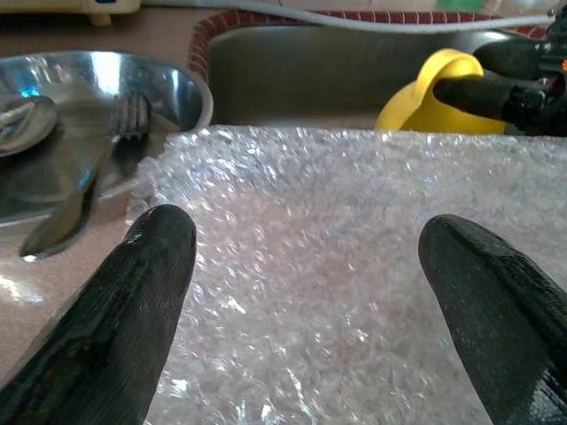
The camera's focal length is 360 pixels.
From this vantage point, how far off is point (459, 257) (cm)? Digits only. Answer: 8.3
From this vantage point, how far off is point (5, 134) (cm)? Digits only. Answer: 19.2
distance camera point (3, 118)
Use cm. Digits only. Answer: 19.2
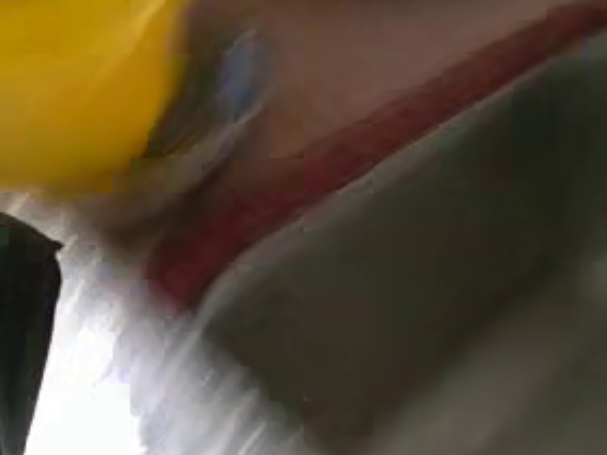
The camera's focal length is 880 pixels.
From this vantage point, how far off is point (571, 261) (cm)? Digits only. Answer: 43.7
From this vantage point, how far off is point (491, 124) (cm)? Digits only. Answer: 36.9
distance camera point (434, 92)
Use cm. Digits only. Answer: 34.9
